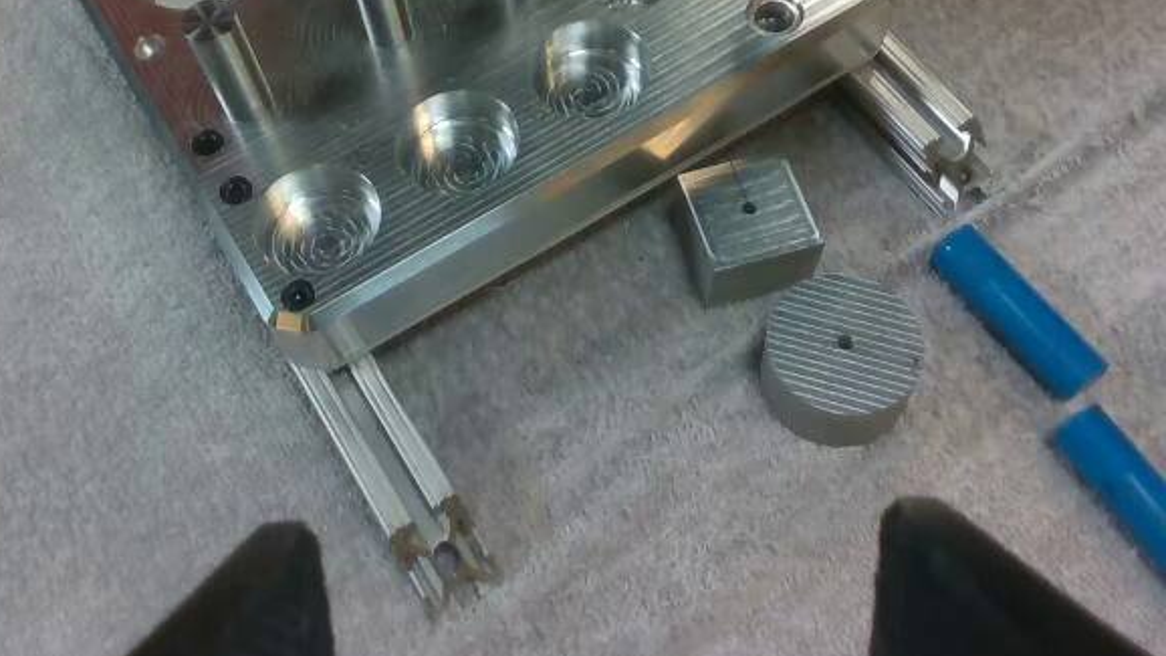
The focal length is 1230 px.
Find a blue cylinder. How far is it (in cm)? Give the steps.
Position in the image: (1041, 342)
Opposite edges: (942, 239), (1086, 386)
Size in the image = sqrt((1086 - 942)^2 + (386 - 239)^2) = 206 px
True size: about 6.5 cm
Depth = focal length * true size / size in the image = 1230 * 6.5 / 206 = 38.8 cm
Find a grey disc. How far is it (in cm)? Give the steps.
Position in the image: (846, 342)
Opposite edges: (821, 443), (859, 280)
Size in the image = sqrt((859 - 821)^2 + (443 - 280)^2) = 167 px
True size: about 5.4 cm
Depth = focal length * true size / size in the image = 1230 * 5.4 / 167 = 39.8 cm
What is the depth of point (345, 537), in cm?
39.6
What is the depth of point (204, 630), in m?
0.085
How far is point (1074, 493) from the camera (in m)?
0.390
